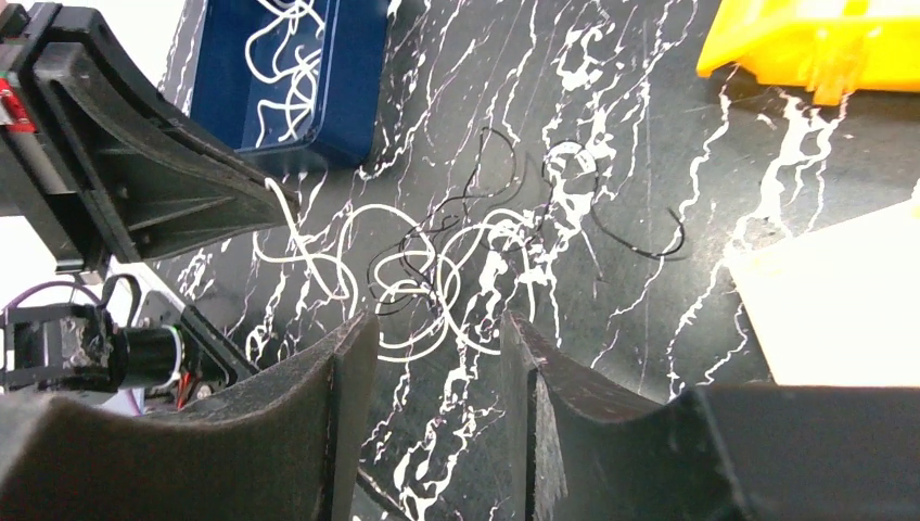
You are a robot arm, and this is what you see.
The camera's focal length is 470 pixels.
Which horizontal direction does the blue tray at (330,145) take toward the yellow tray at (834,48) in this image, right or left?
right
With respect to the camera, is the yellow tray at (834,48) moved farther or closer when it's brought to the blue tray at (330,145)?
farther
